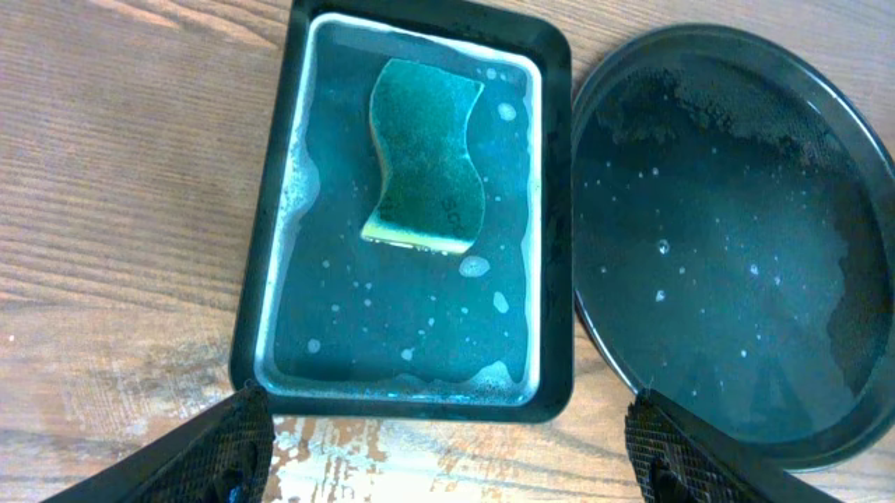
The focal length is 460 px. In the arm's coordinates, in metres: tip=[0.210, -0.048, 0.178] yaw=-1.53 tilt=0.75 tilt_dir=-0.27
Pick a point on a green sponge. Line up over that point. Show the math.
Green sponge: pixel (427, 217)
Where the gripper would land: (363, 383)
Offset right in the image: about 0.030 m
Offset up in the image: about 0.096 m
Image right, in the arm's axes = (cos(yaw), sin(yaw)) = (cos(-1.53), sin(-1.53)) = (0.041, -0.999)
Image up, in the arm's axes = (-sin(yaw), cos(yaw)) = (0.999, 0.041)
Move = offset right * image right + offset up * image up = 0.030 * (0.041, -0.999) + 0.096 * (0.999, 0.041) = (0.097, -0.026) m
Target = tip + move = (0.210, -0.048) + (0.097, -0.026) = (0.307, -0.074) m
Distance to move = sqrt(0.097^2 + (-0.026)^2) = 0.100 m
Lined up already (within 0.02 m)? 0.100 >= 0.02, so no
